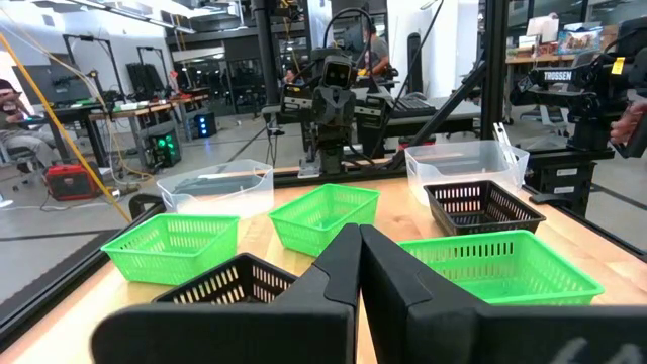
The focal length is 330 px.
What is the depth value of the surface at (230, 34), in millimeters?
4539 mm
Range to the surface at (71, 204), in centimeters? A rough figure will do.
334 cm
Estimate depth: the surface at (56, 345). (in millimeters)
349 mm
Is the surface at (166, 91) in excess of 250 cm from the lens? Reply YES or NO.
YES
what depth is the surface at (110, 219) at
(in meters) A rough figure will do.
2.86 m
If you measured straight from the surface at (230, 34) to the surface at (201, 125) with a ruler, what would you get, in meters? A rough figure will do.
1.33 m
